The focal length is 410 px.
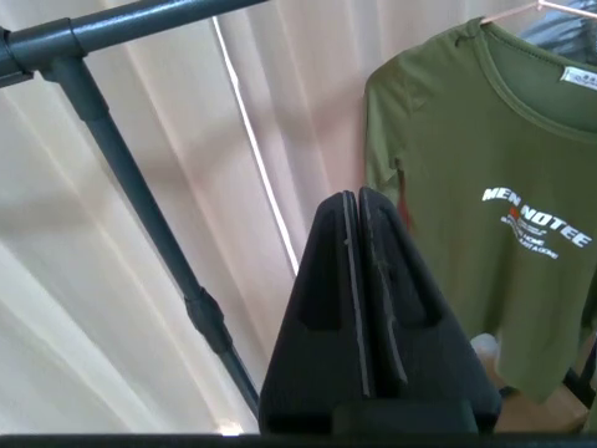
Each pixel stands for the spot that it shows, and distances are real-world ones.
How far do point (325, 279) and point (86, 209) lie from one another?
67.6 cm

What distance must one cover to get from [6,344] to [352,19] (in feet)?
2.68

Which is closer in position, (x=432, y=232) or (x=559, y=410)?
(x=432, y=232)

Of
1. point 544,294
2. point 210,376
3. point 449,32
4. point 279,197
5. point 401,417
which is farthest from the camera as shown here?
point 210,376

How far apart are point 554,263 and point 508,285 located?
9.5cm

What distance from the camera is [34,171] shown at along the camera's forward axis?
1.983 ft

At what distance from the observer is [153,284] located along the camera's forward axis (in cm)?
76.9

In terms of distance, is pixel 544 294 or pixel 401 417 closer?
pixel 401 417

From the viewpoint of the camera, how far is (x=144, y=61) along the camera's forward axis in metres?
0.57

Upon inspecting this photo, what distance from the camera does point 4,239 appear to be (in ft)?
1.97

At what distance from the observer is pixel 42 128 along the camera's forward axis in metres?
0.58

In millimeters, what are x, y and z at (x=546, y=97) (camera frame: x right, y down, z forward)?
(263, -134, 418)

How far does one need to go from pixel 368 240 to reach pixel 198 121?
22.51 inches

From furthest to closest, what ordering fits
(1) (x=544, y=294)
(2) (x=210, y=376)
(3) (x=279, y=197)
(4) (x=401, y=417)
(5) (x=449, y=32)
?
1. (2) (x=210, y=376)
2. (3) (x=279, y=197)
3. (1) (x=544, y=294)
4. (5) (x=449, y=32)
5. (4) (x=401, y=417)

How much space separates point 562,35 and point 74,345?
2.930 ft

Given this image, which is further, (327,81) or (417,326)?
(327,81)

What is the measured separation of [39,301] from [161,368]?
1.039ft

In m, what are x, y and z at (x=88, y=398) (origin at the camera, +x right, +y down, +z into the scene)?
(-0.474, 0.396, 0.942)

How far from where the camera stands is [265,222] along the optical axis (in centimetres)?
74.4

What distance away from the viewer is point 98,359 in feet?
2.63

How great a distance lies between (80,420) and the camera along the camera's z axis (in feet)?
3.09

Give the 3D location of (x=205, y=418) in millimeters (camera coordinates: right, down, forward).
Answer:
(-249, 523, 1104)

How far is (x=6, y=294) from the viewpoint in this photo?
2.326 feet
